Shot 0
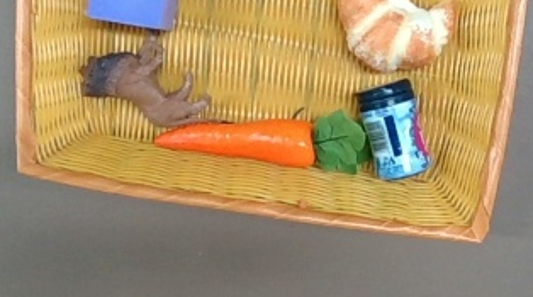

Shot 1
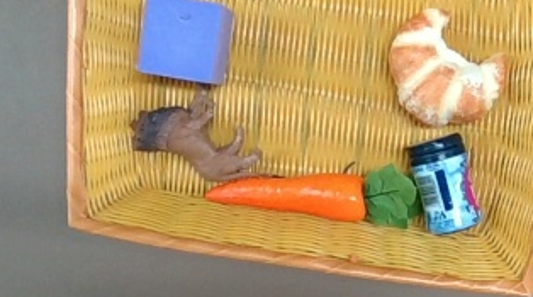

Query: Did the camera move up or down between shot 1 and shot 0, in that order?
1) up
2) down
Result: 2)
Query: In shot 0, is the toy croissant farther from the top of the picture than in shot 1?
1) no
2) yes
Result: 1)
